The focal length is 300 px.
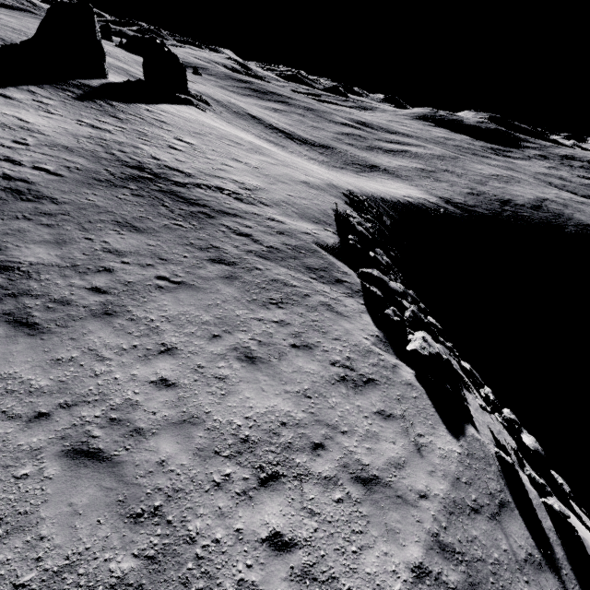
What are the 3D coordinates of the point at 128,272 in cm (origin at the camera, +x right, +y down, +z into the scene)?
(-565, -77, 1001)

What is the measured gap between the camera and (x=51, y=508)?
193 inches

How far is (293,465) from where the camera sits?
6.42m

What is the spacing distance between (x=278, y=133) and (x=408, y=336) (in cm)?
7113

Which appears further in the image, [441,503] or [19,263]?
[19,263]

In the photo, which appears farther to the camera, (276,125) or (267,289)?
(276,125)

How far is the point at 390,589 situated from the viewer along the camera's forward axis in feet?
16.8

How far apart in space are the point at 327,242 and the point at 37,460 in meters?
14.4

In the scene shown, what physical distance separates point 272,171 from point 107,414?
22.7 meters

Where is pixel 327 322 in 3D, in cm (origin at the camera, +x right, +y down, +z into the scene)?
(117, 98, 1058)

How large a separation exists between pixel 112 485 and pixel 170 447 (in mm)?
1071

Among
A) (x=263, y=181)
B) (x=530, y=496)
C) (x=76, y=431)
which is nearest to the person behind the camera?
(x=76, y=431)

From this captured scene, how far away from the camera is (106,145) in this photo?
18094 mm

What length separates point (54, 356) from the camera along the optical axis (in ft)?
23.0

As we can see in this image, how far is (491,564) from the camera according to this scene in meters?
6.07

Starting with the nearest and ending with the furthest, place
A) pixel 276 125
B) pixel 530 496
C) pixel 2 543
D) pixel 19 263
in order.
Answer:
pixel 2 543
pixel 530 496
pixel 19 263
pixel 276 125

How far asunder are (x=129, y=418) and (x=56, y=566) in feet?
7.80

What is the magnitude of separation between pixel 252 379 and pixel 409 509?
4.56 meters

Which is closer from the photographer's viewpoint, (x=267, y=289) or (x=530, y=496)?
(x=530, y=496)

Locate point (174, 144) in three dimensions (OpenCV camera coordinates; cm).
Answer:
(-911, -1141, 2233)

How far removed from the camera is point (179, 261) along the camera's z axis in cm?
1122

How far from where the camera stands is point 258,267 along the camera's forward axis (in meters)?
12.3

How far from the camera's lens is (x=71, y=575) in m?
4.38
